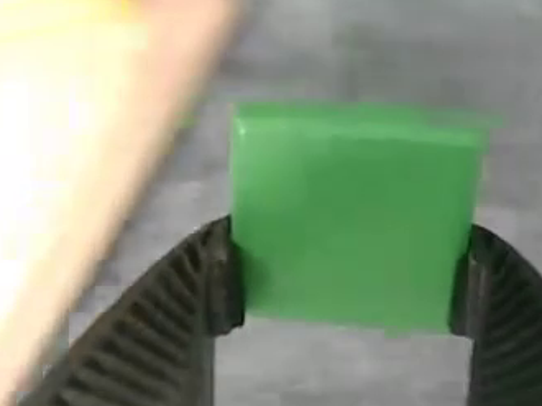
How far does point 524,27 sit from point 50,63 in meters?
0.087

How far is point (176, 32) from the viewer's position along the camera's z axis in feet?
0.437

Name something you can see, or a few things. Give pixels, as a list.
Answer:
- green square [353,211]

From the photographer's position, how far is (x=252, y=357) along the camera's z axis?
16.5 centimetres

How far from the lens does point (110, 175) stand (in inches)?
5.80

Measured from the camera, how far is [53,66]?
0.140 metres

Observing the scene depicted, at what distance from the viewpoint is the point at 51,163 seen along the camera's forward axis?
148 millimetres

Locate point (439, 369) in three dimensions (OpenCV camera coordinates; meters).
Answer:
(0.036, 0.036, 0.163)

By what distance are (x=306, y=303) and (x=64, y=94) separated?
59 millimetres

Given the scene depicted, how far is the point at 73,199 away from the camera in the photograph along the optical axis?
151 millimetres

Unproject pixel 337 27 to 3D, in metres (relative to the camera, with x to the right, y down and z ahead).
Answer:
(0.012, -0.032, 0.132)

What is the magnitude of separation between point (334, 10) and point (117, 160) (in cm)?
5.0

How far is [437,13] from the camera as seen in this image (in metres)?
0.130

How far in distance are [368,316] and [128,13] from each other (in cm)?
6.7

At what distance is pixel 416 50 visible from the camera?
0.436 ft
